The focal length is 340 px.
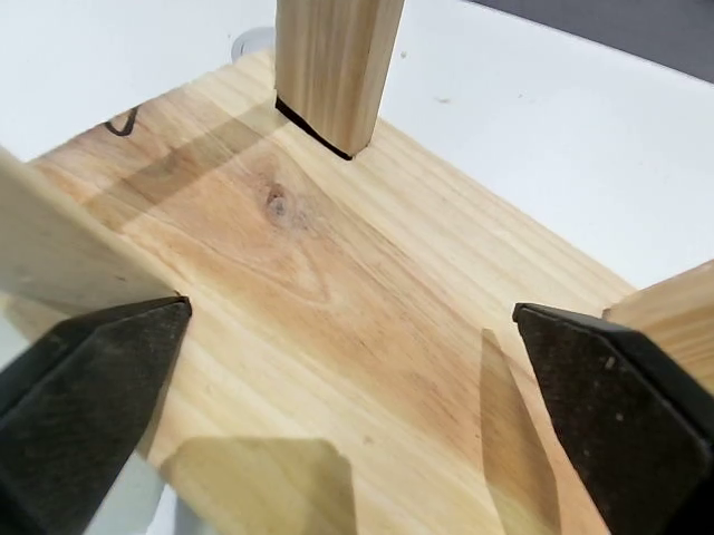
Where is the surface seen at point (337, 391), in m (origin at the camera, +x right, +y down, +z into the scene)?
(-0.005, 0.032, 0.104)

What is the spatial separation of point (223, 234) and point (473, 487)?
11.1 centimetres

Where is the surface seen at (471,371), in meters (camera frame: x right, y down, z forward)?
(0.040, 0.029, 0.115)

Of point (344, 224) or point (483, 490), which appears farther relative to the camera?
point (344, 224)

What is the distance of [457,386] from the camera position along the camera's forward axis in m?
0.112

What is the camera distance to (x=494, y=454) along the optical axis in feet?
0.335

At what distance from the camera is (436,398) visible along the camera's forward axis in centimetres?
10.8

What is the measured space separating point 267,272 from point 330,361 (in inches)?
1.47

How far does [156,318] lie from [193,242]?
3.6 centimetres

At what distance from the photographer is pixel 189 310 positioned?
3.86 inches

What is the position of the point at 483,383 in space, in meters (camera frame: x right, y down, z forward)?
(0.043, 0.033, 0.115)

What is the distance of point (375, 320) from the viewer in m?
0.114

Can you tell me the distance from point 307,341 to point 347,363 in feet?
0.048

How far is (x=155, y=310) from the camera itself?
0.083 m

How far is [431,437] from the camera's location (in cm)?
10.2

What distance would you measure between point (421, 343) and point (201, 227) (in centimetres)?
8.5

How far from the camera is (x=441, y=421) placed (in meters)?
0.105

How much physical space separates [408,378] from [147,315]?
76 millimetres

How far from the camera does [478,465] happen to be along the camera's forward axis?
3.95 inches
